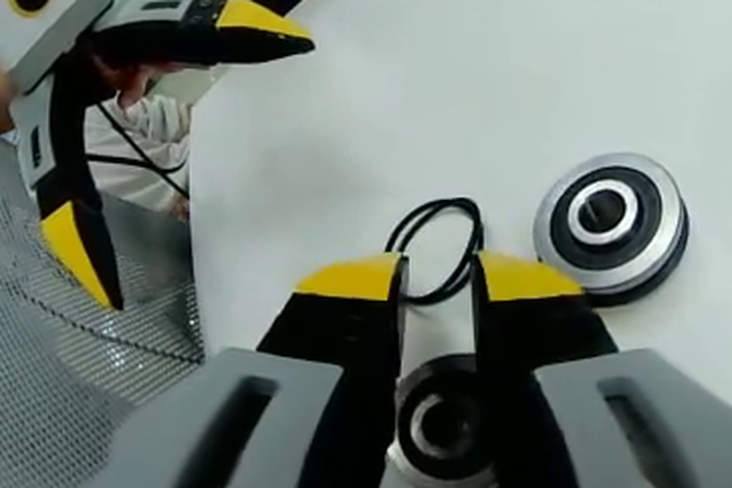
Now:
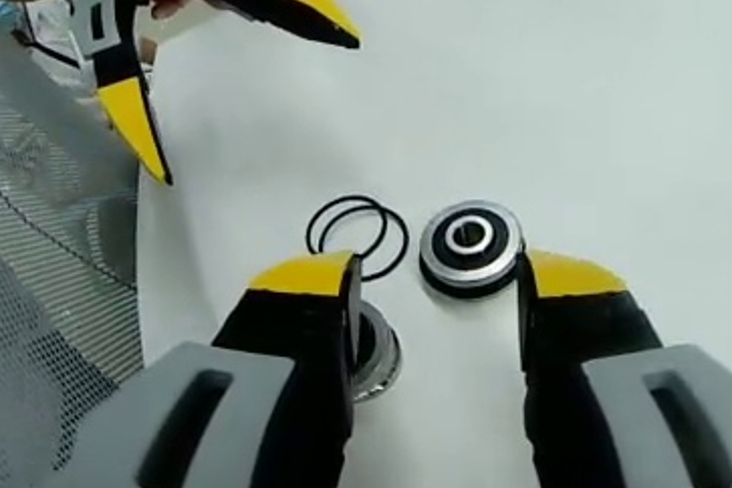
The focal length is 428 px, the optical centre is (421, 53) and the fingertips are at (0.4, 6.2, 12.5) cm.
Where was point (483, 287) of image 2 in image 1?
[645, 283]
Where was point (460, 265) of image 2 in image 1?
[600, 261]
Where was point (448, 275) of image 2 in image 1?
[589, 281]
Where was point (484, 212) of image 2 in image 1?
[614, 172]
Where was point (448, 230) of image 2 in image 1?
[570, 214]
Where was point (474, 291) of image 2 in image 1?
[630, 293]
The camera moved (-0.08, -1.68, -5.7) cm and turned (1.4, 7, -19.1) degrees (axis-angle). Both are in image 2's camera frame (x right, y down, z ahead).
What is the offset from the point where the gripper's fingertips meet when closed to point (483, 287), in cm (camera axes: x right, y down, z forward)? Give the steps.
Same point in image 1: (645, 283)
Lens distortion: too large to triangulate
Depth ≈ 14.6 cm
Right of the camera ≈ 2.4 cm
Down from the camera ≈ 9.0 cm
Offset = (right, down, depth) - fingertips = (2.4, 9.0, 14.6) - (0.4, 6.2, 12.5) = (2.0, 2.8, 2.1) cm
Is that point where the fingertips would close? no
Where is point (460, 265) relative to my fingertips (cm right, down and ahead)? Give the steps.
Same point in image 1: (600, 261)
Lens distortion: too large to triangulate
Depth ≈ 15.1 cm
Right of the camera ≈ 1.5 cm
Down from the camera ≈ 8.2 cm
Offset = (right, down, depth) - fingertips = (1.5, 8.2, 15.1) - (0.4, 6.2, 12.5) = (1.1, 2.0, 2.6) cm
Is that point where the fingertips would close? no
